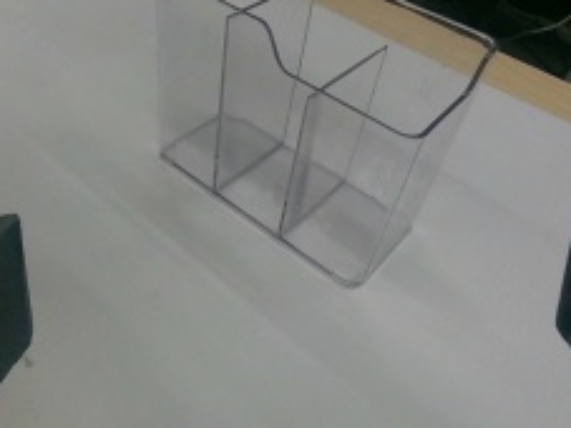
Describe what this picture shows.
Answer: A clear plastic organizer with upright dividers stands empty on a white surface, with dark gripper fingers at the left and right edges.
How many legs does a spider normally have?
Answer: Eight legs
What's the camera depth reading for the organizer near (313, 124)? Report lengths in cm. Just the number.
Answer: 20.4
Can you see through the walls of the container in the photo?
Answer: Yes, its walls are transparent.
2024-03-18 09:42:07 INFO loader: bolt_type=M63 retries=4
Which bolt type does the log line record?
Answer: M63
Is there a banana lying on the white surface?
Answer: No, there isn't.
